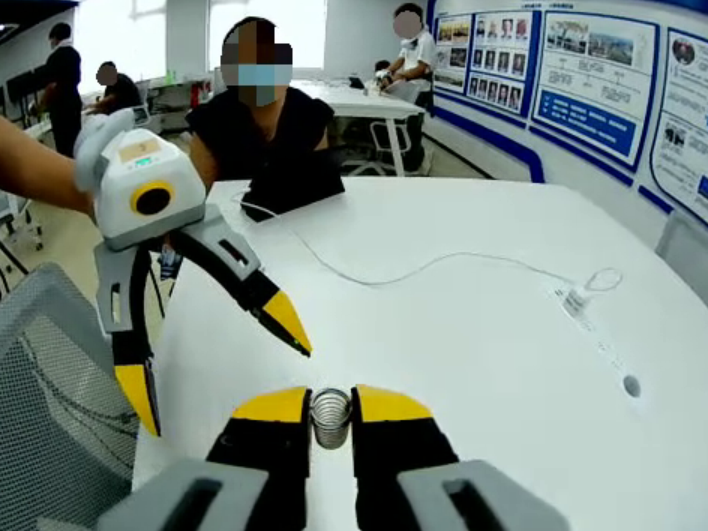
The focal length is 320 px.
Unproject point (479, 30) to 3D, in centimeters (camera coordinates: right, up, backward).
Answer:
(145.6, 255.0, -259.6)

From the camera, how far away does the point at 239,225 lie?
54.1 centimetres

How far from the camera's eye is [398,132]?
2.273 m

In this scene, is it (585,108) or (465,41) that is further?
(465,41)

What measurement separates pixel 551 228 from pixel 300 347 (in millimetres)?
684

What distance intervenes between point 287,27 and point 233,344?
14.764 feet

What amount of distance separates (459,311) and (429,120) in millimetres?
4410

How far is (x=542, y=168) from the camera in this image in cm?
233.0

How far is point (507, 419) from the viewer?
27.9cm

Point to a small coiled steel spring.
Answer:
[329,417]

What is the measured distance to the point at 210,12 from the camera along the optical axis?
2913 mm

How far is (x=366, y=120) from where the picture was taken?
2.230 metres

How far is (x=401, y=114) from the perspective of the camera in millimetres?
1987

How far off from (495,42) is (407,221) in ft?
10.357

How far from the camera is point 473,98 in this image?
10.053 ft

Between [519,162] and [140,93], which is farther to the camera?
[140,93]

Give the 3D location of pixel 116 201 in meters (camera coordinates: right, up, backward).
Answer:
(-0.130, 0.032, -0.135)

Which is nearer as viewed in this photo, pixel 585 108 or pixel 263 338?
pixel 263 338
